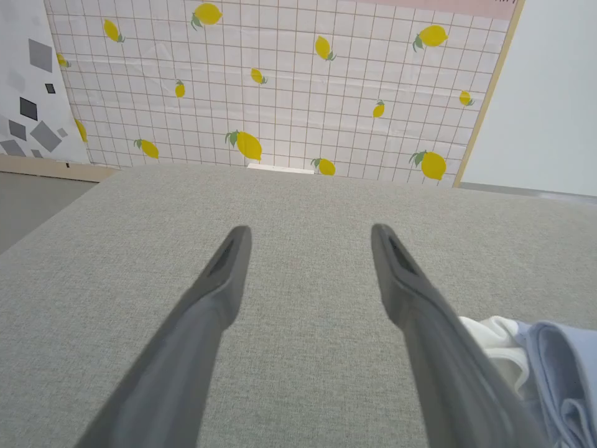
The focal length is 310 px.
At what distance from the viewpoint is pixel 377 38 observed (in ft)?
2.577

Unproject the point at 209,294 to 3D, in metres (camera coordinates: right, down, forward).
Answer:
(-0.024, 0.019, 0.083)

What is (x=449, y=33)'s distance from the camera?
765 millimetres

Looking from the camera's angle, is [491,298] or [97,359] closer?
[97,359]

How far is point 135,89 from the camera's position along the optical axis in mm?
913

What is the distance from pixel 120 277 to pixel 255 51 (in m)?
0.762

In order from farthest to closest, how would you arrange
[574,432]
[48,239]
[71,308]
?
1. [48,239]
2. [71,308]
3. [574,432]

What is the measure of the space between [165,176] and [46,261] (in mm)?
202

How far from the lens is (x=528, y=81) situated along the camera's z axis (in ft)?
3.032

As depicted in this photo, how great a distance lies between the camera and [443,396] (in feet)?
0.237

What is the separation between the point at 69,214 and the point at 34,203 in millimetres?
908

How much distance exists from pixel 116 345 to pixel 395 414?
202 mm

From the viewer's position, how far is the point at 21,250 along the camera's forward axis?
30.8 centimetres

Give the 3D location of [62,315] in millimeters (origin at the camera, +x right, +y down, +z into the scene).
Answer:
(-191, 74, 243)

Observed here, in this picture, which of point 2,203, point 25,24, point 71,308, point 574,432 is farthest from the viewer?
point 2,203

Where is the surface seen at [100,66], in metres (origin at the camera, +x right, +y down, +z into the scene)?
(-0.595, -0.474, 0.880)

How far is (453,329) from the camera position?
8.2 cm

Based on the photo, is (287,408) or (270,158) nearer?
(287,408)

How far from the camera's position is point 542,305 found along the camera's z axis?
273mm

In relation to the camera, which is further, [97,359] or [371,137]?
[371,137]

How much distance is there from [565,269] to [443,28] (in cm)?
71.6

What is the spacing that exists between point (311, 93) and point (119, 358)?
2.734 ft

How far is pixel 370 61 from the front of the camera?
2.688 feet
